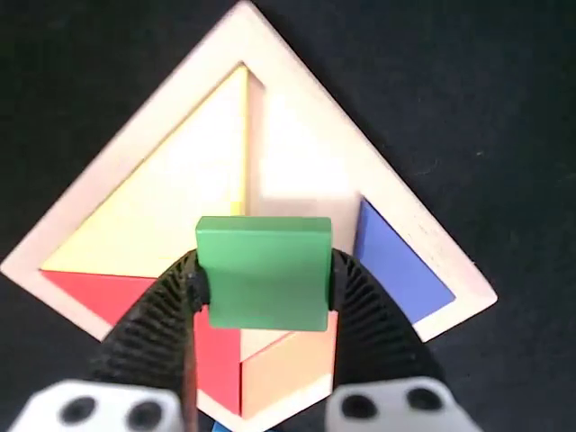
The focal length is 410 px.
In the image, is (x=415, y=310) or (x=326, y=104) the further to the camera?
(x=415, y=310)

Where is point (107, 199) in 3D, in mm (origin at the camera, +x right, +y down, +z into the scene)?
(-57, -3, 132)

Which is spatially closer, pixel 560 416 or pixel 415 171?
pixel 415 171

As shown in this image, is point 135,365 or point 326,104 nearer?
point 135,365

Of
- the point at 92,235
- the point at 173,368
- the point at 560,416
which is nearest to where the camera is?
the point at 173,368

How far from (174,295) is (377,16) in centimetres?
9.1

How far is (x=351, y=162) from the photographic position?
12.5cm

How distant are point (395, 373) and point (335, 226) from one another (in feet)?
0.200

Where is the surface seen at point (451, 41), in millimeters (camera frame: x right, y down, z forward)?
(46, -46, 112)

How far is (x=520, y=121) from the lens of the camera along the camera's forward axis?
0.122 m

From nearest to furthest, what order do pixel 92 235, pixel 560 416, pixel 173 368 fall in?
pixel 173 368 → pixel 92 235 → pixel 560 416

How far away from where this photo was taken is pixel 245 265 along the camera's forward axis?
0.113 m

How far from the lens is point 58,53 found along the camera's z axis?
11.5 cm

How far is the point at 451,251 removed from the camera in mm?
135

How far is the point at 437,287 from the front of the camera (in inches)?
5.58

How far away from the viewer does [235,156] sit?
12.5 centimetres

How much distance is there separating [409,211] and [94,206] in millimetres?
102

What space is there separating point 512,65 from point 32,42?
13.4 centimetres

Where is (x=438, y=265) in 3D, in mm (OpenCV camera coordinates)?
(52, 19, 138)

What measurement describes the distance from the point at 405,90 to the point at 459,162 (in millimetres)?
29

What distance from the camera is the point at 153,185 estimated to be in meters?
0.130

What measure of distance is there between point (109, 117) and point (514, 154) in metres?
0.123

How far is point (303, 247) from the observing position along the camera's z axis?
10.9cm
